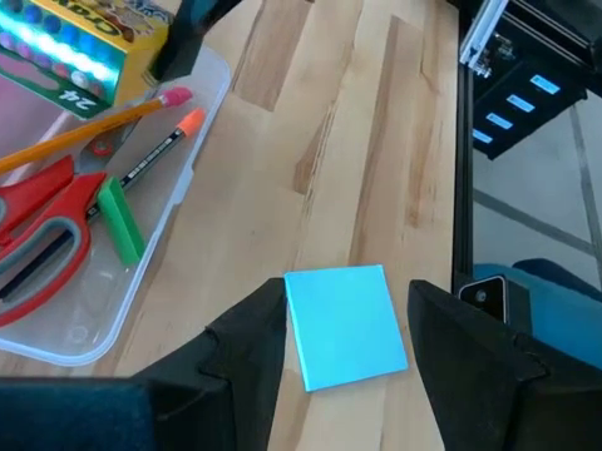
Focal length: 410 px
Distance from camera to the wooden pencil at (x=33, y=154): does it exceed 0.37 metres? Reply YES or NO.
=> NO.
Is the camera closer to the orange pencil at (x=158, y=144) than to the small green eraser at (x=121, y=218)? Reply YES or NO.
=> NO.
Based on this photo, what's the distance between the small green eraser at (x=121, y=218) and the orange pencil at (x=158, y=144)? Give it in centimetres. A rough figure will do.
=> Approximately 7 centimetres.
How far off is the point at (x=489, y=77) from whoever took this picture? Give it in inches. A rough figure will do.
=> Approximately 23 inches.
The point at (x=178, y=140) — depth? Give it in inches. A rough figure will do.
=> Approximately 11 inches.
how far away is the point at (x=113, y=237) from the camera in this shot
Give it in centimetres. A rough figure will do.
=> Approximately 23 centimetres.
